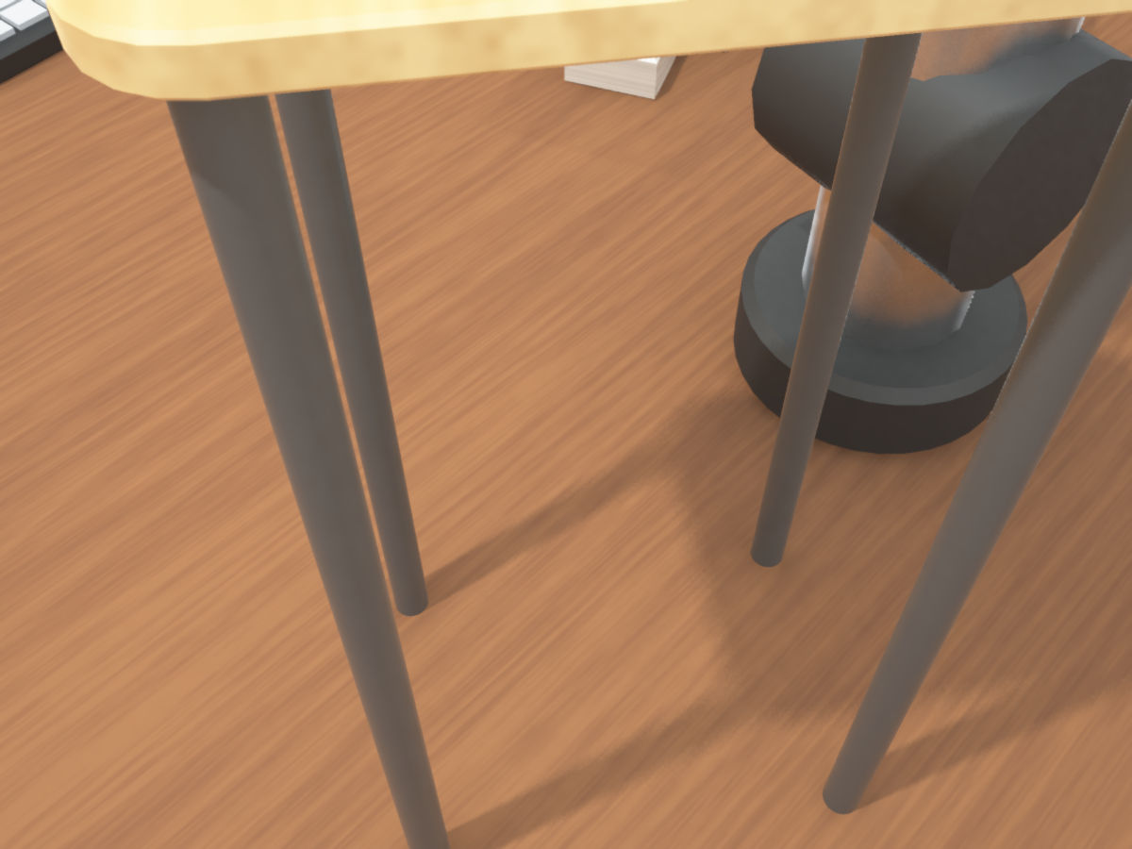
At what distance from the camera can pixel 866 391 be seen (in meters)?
0.39

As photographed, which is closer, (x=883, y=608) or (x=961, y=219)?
(x=961, y=219)

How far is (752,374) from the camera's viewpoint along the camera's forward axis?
424mm

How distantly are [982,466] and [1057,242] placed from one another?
0.31 metres

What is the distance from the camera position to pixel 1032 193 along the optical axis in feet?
1.10

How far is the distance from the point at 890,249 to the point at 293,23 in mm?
285

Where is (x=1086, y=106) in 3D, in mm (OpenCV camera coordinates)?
(142, -87, 320)

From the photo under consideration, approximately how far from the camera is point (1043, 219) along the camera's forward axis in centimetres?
35.4

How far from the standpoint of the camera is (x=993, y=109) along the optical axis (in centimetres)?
30.9

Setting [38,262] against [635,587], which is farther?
[38,262]

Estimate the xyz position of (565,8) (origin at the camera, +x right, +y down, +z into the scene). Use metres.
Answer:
(0.000, -0.041, 0.115)

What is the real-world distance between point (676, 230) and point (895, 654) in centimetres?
26.2

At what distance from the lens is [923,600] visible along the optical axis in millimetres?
245

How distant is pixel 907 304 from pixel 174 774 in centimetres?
27.0

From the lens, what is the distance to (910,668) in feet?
0.87

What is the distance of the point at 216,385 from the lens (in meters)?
0.44

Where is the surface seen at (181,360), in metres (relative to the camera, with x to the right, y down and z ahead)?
(-0.146, -0.024, 0.445)

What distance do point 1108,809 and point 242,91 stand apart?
0.32 meters

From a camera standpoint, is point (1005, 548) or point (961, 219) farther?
point (1005, 548)

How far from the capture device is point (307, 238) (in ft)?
1.60

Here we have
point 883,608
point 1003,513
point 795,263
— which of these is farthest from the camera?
point 795,263

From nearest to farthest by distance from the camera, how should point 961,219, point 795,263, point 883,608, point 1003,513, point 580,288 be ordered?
point 1003,513
point 961,219
point 883,608
point 795,263
point 580,288

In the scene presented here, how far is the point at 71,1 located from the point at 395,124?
430 mm
